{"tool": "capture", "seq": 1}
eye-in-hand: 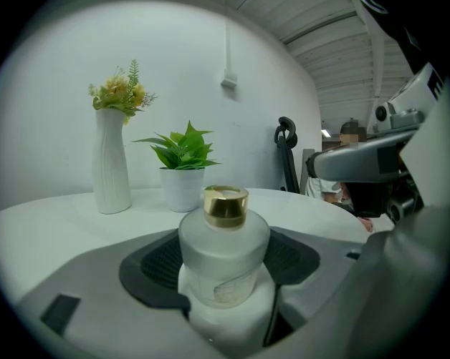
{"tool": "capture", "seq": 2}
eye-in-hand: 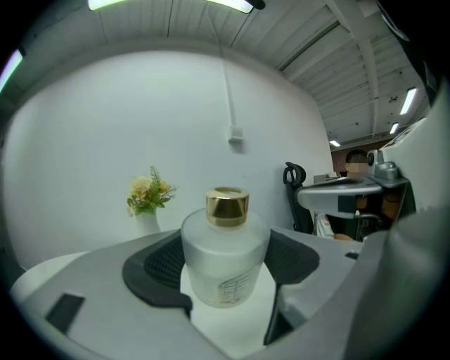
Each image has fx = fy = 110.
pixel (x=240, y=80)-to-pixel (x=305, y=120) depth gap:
35.6 centimetres.
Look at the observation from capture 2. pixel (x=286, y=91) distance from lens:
98.0 centimetres.
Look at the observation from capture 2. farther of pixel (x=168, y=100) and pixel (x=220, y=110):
Pixel (x=220, y=110).
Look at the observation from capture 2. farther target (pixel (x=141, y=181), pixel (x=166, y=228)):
Pixel (x=166, y=228).
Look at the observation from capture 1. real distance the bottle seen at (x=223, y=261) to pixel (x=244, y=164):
59.2 centimetres.
